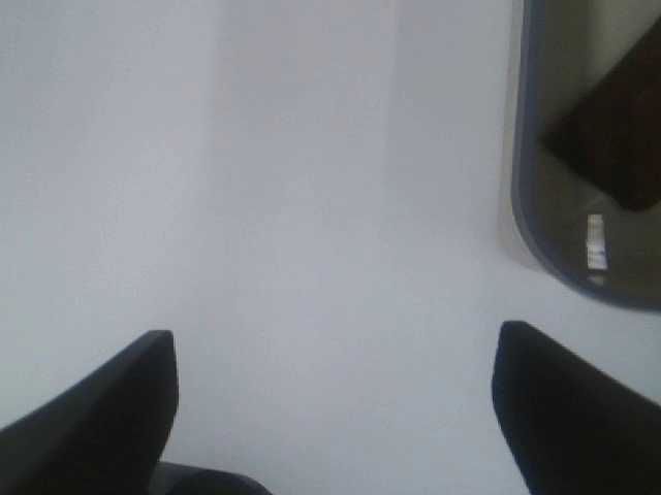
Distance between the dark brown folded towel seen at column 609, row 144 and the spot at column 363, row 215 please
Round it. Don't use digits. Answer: Nineteen centimetres.
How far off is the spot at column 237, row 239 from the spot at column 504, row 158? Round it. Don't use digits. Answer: Twenty-three centimetres.
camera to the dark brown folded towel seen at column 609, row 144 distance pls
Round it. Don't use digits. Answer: Thirty-eight centimetres.
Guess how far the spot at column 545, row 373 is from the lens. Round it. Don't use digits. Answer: Ten centimetres.
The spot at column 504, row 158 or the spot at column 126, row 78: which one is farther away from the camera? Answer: The spot at column 126, row 78.
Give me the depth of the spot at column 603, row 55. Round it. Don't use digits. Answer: Thirty-nine centimetres.
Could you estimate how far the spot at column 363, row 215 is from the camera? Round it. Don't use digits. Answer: Forty-two centimetres.
